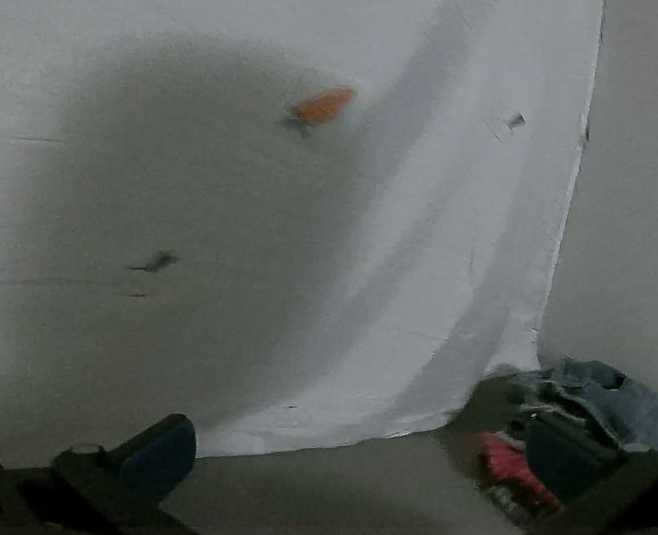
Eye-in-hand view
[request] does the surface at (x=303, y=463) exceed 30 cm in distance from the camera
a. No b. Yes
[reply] b
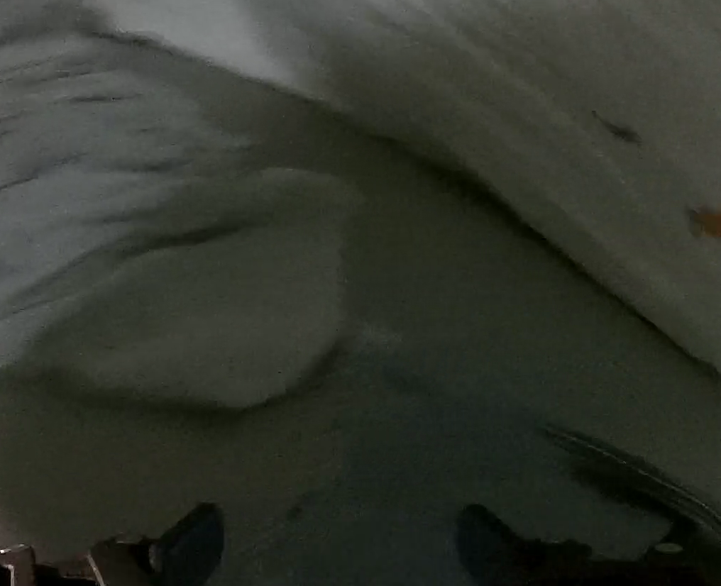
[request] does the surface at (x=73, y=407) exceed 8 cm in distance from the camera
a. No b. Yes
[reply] b
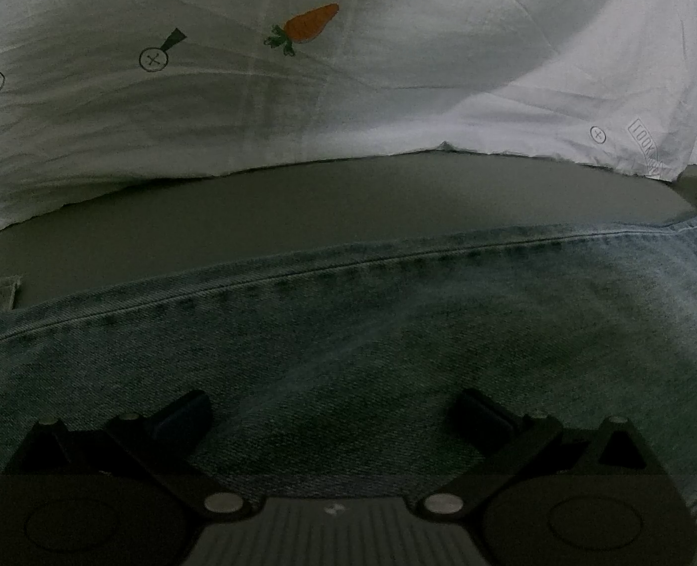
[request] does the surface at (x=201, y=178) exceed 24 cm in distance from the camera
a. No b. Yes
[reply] b
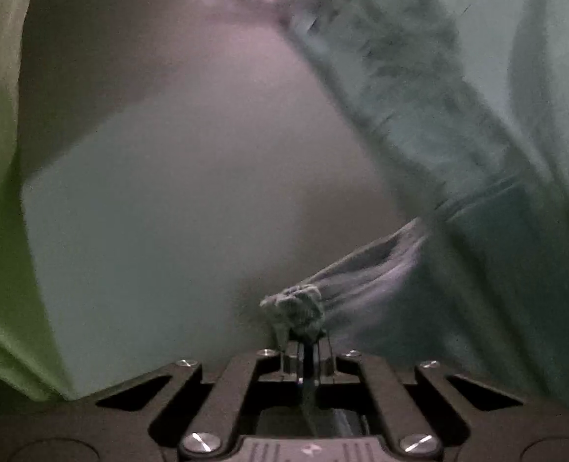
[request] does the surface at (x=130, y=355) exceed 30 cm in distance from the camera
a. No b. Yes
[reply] a
